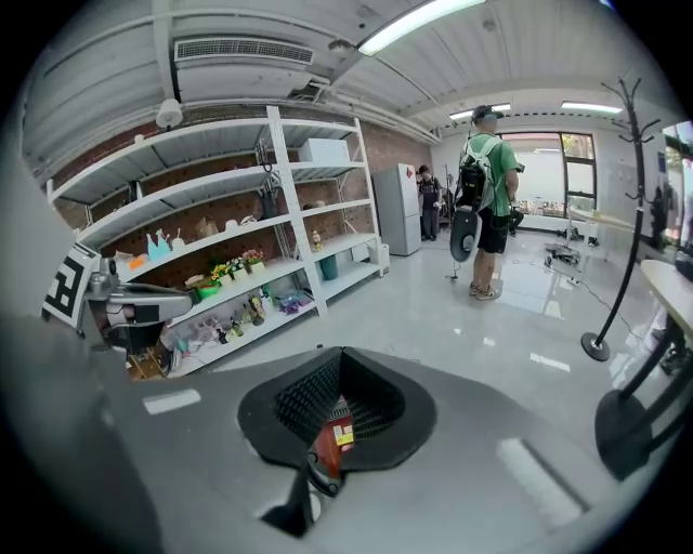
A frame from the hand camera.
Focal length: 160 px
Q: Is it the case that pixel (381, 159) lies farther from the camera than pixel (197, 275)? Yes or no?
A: Yes
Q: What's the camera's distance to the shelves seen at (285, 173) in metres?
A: I'd say 1.14 metres.
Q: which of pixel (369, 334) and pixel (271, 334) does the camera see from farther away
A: Farther: pixel (271, 334)
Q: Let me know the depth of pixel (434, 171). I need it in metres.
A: Close to 3.98 metres.
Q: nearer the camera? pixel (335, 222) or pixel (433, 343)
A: Pretty sure it's pixel (433, 343).
